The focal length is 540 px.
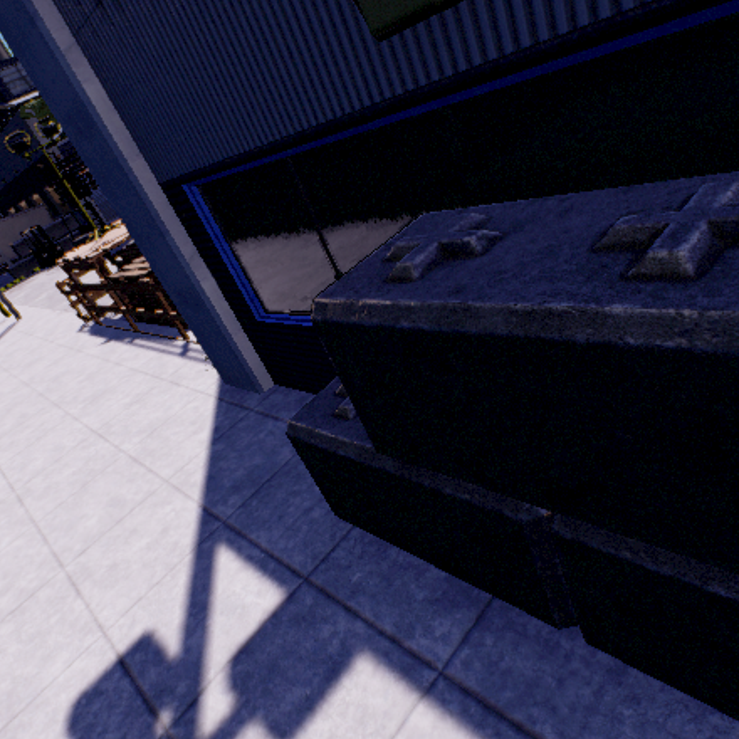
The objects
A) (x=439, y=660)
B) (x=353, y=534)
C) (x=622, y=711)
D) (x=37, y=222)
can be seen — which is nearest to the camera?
(x=622, y=711)

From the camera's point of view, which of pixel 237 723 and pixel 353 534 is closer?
pixel 237 723

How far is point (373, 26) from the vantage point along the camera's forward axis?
8.52ft

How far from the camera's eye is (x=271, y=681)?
3.18m

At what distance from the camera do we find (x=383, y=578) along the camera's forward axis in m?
3.52

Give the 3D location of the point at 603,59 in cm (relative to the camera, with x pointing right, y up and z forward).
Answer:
(97, 128, 237)

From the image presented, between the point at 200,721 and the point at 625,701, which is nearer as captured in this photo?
the point at 625,701

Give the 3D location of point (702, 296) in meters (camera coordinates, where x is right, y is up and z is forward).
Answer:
(0.84, 0.18, 1.42)

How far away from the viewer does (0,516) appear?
6.44 metres

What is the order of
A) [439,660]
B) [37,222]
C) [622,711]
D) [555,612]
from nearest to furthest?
[622,711] → [555,612] → [439,660] → [37,222]

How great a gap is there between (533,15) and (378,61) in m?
0.88

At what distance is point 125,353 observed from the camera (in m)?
10.1

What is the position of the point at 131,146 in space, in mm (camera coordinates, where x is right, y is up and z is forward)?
(-2285, 2106, 5168)

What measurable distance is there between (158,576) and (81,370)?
24.1ft

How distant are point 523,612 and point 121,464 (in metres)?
5.15

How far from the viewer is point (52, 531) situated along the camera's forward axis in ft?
18.5

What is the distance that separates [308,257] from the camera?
4668mm

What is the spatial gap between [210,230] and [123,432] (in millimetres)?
3368

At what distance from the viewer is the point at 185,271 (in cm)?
571

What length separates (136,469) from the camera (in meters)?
6.10

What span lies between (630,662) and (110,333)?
39.2ft

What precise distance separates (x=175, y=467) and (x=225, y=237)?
2535 millimetres
